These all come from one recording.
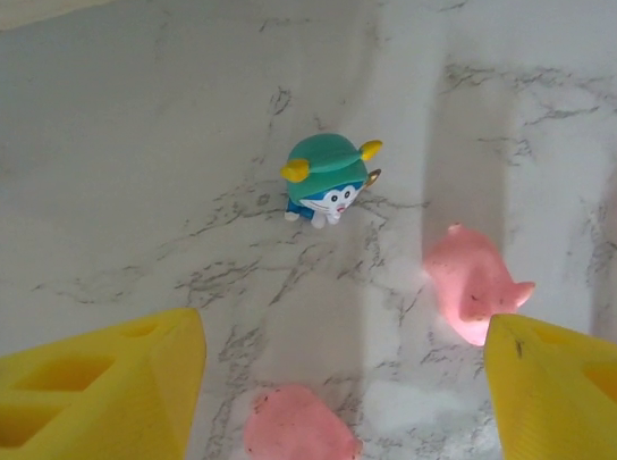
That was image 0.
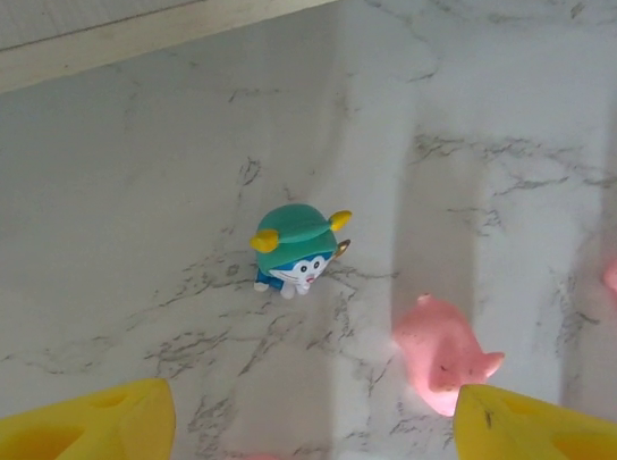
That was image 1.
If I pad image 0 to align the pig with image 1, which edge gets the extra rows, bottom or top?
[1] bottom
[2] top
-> [2] top
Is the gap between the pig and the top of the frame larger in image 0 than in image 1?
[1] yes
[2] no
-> [2] no
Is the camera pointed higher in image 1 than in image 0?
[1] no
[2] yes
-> [2] yes
